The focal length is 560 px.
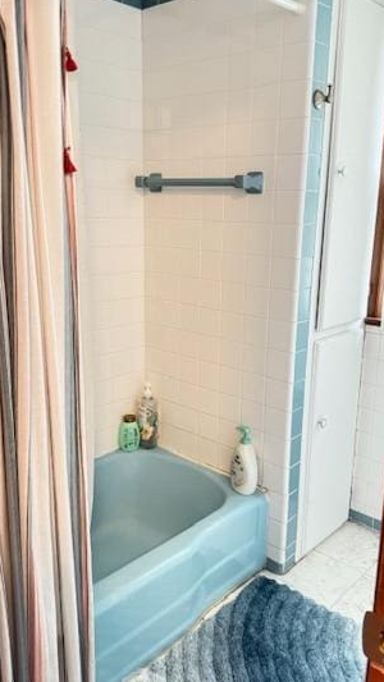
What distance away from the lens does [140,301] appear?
2380mm

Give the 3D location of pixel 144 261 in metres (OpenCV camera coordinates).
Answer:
(-0.20, -0.33, 2.36)

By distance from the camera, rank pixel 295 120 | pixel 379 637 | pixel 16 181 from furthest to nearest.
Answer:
pixel 295 120
pixel 16 181
pixel 379 637

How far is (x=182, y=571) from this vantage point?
1.75 m

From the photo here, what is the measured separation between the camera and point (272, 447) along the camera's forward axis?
2003 millimetres

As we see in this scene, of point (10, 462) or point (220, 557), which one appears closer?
point (10, 462)

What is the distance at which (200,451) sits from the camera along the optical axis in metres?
2.26

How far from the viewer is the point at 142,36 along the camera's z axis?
217 cm

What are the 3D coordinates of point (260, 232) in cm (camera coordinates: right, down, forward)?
(23, -37, 191)

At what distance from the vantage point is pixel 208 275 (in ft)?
6.90

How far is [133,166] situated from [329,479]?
4.88 ft

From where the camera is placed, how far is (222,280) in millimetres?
2055

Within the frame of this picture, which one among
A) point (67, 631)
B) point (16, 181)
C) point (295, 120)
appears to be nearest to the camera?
point (16, 181)

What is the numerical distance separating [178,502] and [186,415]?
1.15 feet

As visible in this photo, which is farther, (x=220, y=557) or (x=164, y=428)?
(x=164, y=428)

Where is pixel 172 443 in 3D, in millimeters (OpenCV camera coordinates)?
(-84, 438, 2378)

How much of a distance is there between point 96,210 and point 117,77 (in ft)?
1.64

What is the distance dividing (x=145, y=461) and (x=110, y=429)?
20 cm

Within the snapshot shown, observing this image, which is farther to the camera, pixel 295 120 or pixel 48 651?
pixel 295 120

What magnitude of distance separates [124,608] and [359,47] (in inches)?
76.0

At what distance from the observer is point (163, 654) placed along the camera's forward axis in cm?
174

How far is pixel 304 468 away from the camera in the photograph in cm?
208

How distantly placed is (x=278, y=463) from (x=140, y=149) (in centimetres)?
135
